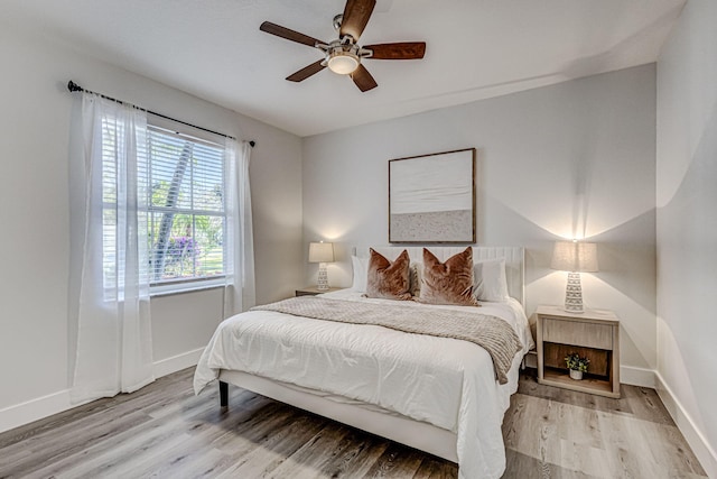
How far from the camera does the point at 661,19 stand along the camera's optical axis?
2.29 metres

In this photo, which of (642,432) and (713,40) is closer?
(713,40)

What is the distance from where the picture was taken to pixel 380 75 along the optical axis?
3055mm

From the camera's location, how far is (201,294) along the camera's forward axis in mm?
3545

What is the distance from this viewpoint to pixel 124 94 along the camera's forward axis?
293 centimetres

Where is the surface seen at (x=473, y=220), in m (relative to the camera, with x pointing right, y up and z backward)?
(1.23, 0.20, -3.64)

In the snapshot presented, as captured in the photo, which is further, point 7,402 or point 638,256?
point 638,256

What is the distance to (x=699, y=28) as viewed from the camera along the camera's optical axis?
1980 millimetres

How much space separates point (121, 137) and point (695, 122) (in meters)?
4.11

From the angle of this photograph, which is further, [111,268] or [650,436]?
[111,268]

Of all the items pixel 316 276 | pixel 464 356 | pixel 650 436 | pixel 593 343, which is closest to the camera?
pixel 464 356

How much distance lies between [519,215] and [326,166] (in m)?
2.56

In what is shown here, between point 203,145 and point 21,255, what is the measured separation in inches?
70.8

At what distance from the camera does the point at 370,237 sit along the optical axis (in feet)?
14.4

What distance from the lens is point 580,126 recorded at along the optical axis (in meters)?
3.14

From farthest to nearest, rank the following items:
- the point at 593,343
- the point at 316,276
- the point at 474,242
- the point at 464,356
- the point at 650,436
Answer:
1. the point at 316,276
2. the point at 474,242
3. the point at 593,343
4. the point at 650,436
5. the point at 464,356

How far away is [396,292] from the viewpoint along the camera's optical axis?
3293mm

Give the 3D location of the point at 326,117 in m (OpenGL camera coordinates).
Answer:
(-0.39, 1.49, -4.14)

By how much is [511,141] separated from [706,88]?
63.1 inches

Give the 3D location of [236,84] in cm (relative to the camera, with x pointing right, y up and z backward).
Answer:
(-115, 146, -322)

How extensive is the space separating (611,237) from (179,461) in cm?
369

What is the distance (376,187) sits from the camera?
4.32m

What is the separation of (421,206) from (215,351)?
261cm
